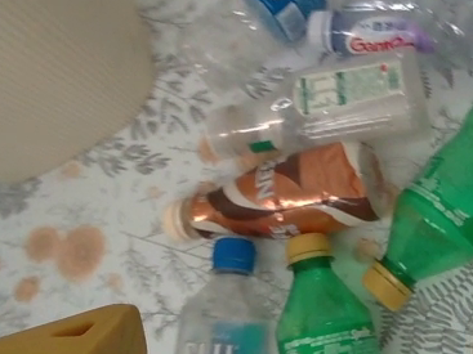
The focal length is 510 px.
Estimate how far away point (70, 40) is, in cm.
35.4
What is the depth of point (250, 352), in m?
0.319
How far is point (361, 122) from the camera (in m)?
0.343
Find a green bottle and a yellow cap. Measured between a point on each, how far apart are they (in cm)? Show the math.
Green bottle: at (467, 189), depth ≈ 30.3 cm
Yellow cap: at (392, 294), depth ≈ 30.8 cm
Gap across the image ≈ 7.7 cm
Depth gap = 30.8 - 30.3 = 0.5 cm
Total distance = √(gap across the image² + depth gap²) = √(7.7² + 0.5²) = 7.7 cm
